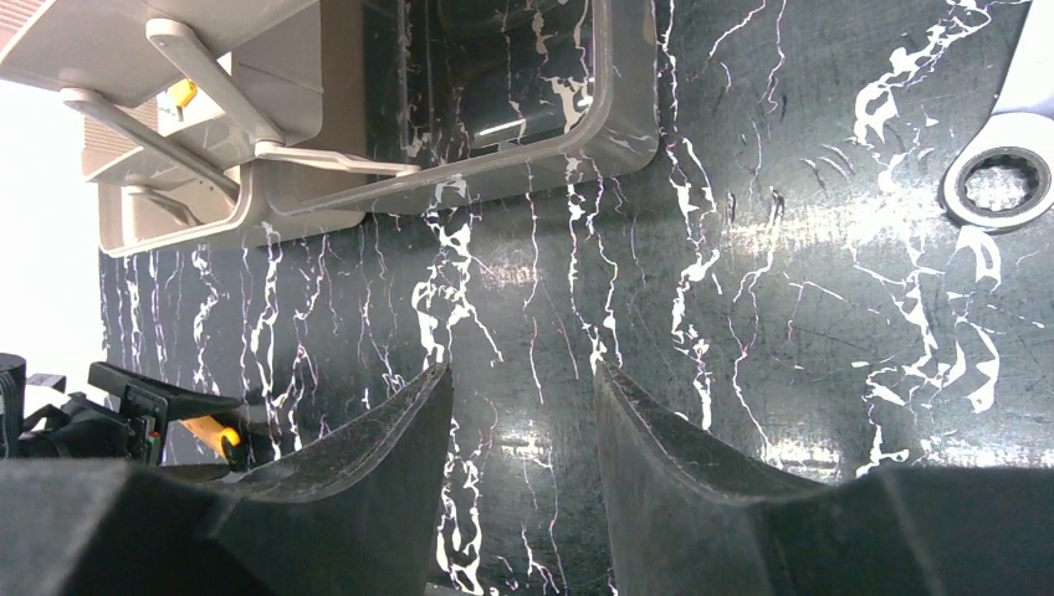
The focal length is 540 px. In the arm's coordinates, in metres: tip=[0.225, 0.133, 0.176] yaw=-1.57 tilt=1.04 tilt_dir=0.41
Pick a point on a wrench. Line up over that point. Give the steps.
Wrench: pixel (1016, 137)
Going straight down, the gripper lands at: (685, 345)
Error right in the image ≈ 0.135 m
Error up in the image ≈ 0.082 m
Image right, in the arm's axes = (cos(yaw), sin(yaw)) = (cos(-1.57), sin(-1.57)) = (0.001, -1.000)
Image up, in the arm's axes = (-sin(yaw), cos(yaw)) = (1.000, 0.001)
Move = error right × image right + error up × image up = 0.135 × (0.001, -1.000) + 0.082 × (1.000, 0.001) = (0.082, -0.135) m
Goal = tip + move = (0.225, 0.133) + (0.082, -0.135) = (0.307, -0.002) m
Distance to move = √(0.082² + (-0.135)²) = 0.158 m
Lined up already (within 0.02 m)? 0.158 ≥ 0.02, so no
